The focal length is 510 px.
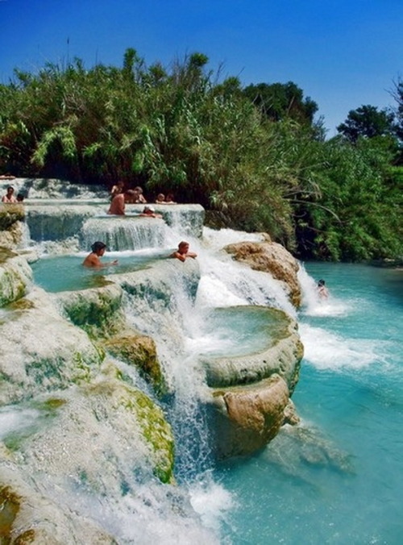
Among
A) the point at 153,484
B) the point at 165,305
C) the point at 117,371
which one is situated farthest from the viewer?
the point at 165,305

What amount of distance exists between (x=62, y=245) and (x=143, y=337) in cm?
502

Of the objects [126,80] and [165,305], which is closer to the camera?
[165,305]

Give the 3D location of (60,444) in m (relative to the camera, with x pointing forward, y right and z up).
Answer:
(3.57, -0.99, -1.21)

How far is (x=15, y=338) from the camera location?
13.9ft

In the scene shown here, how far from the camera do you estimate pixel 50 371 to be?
4.26m

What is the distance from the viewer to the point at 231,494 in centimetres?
479

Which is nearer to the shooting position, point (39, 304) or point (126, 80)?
point (39, 304)

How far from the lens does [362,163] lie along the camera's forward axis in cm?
2052

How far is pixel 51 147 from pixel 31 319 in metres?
12.6

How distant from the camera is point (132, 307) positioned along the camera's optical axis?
6.60m

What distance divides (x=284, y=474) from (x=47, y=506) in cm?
314

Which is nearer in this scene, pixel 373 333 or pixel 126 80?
pixel 373 333

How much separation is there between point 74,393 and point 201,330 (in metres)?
3.27

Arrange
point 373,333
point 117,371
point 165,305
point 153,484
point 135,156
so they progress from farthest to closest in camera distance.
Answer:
point 135,156
point 373,333
point 165,305
point 117,371
point 153,484

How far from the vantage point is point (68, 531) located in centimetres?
247

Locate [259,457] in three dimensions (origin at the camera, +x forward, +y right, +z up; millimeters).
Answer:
(5375, 610, -1958)

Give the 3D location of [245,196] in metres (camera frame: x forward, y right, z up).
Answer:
(14.75, 1.28, 2.21)

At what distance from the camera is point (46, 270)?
786 cm

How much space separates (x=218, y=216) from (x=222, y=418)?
33.0 ft

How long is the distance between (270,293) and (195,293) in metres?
2.58

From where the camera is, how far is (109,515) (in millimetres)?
3447

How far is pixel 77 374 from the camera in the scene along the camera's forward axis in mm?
4398
